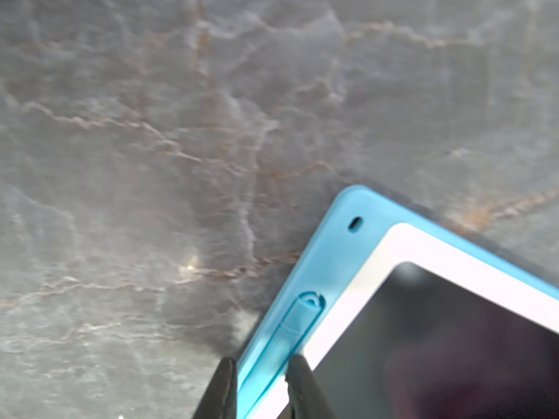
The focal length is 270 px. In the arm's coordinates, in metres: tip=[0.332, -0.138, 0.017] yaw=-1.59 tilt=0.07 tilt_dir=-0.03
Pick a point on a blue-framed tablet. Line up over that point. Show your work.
Blue-framed tablet: pixel (373, 237)
Where the gripper would land: (254, 371)
Offset right in the image ≈ 0.034 m
Offset up in the image ≈ 0.051 m
Image right, in the arm's axes = (cos(yaw), sin(yaw)) = (cos(-1.59), sin(-1.59)) = (-0.019, -1.000)
Image up, in the arm's axes = (-sin(yaw), cos(yaw)) = (1.000, -0.019)
Move = offset right * image right + offset up * image up = 0.034 * (-0.019, -1.000) + 0.051 * (1.000, -0.019) = (0.050, -0.035) m
Target = tip + move = (0.332, -0.138) + (0.050, -0.035) = (0.382, -0.173) m
Distance to move = sqrt(0.050^2 + (-0.035)^2) = 0.061 m
Lined up to begin with (within 0.02 m)? 0.061 >= 0.02, so no
